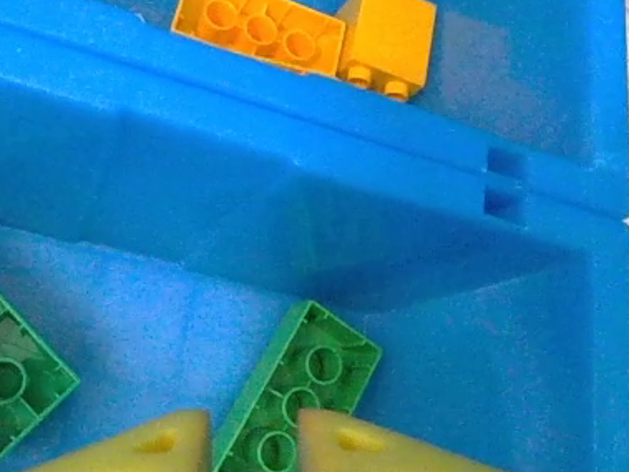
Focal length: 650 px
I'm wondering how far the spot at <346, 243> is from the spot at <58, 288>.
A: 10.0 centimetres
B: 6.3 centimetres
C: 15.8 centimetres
A
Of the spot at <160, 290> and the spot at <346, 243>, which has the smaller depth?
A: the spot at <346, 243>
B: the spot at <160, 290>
A
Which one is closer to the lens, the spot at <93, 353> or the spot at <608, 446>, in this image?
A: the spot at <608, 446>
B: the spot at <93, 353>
A
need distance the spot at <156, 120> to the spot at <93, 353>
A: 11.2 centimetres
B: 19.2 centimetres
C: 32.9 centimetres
A
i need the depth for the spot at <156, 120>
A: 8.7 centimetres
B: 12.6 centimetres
B
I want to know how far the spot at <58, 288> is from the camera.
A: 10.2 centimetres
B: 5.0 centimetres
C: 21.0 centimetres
C
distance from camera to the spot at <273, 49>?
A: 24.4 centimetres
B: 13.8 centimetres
A
